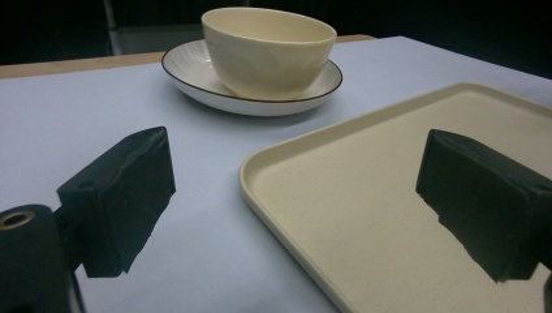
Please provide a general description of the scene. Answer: A cream-coloured bowl rests on a white plate with a dark rim, near a beige tray on a white-covered table. Two dark gripper fingers extend into the foreground, and the background is dark.
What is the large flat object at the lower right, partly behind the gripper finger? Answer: A beige tray.
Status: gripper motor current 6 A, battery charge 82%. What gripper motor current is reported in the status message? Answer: The reported gripper motor current is 6 A.
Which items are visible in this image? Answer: A bowl, a plate, a tray, a table and gripper fingers.
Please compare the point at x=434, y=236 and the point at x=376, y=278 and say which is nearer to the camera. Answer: point at x=376, y=278
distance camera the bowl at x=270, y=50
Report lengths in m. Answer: 0.212
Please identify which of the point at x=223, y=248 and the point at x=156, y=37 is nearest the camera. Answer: point at x=223, y=248
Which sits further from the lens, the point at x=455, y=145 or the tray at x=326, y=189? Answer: tray at x=326, y=189
